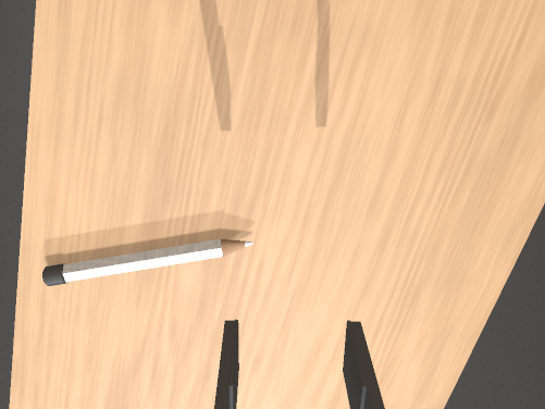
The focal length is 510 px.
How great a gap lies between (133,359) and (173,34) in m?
0.180

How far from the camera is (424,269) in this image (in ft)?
0.914

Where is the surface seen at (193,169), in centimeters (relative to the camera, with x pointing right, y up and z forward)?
(-3.8, 1.7, 24.7)

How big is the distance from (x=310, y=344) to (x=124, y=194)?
13.4 centimetres

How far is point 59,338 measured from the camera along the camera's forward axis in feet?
0.925

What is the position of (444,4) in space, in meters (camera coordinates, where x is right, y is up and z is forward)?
(0.075, 0.087, 0.224)

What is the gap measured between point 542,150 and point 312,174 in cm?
11.4

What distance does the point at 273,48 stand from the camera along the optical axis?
22.6 centimetres

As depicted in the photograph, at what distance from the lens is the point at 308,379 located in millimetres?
305

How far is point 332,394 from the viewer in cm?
31.1

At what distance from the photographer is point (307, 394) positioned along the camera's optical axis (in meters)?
0.310

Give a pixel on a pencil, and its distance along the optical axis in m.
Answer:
(140,261), 0.255 m

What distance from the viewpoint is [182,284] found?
0.273 meters

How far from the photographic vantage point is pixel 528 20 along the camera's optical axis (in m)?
0.229

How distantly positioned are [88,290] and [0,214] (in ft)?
0.192
